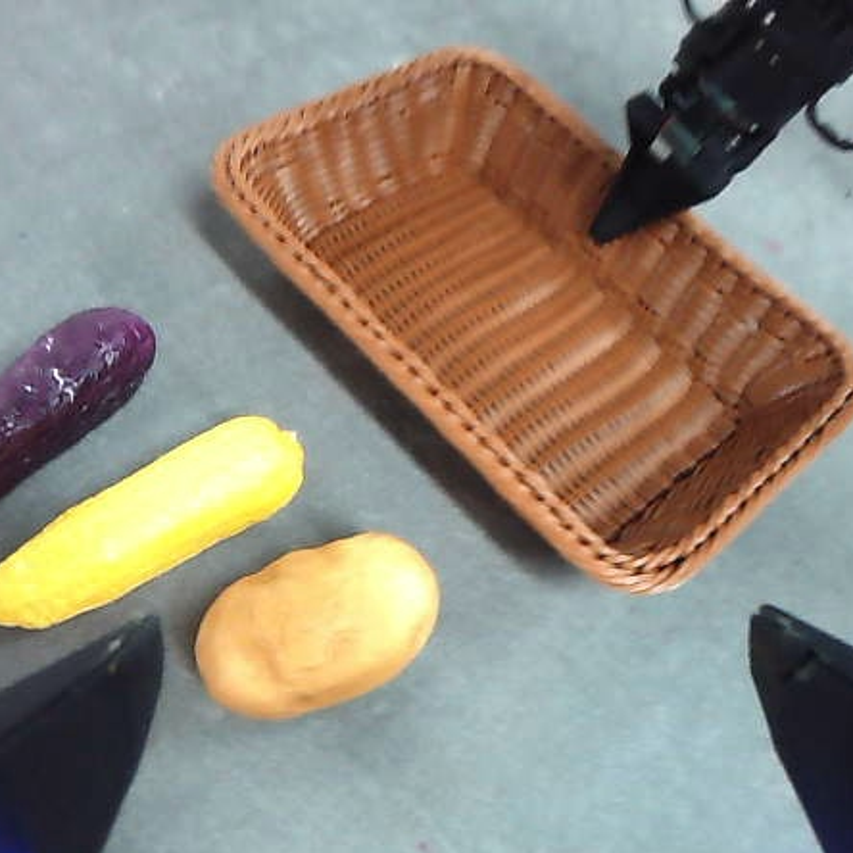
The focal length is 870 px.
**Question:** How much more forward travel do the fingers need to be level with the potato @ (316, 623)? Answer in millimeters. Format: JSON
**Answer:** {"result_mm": 158}

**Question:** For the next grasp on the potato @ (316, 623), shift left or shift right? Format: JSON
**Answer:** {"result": "left"}

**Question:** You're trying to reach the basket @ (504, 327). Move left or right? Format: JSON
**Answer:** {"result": "right"}

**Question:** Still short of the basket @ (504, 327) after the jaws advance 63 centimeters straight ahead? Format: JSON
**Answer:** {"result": false}

